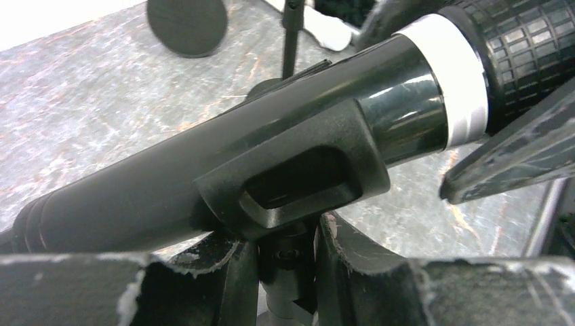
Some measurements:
The depth of pixel <93, 94> is 0.395 m.
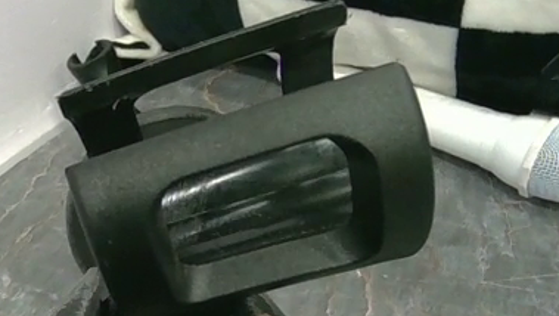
The depth of pixel <157, 201> is 0.090 m.
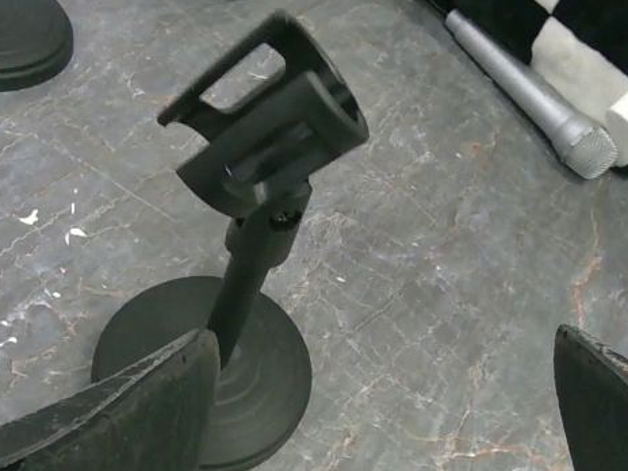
The depth of pixel <110, 416> is 0.095 m.
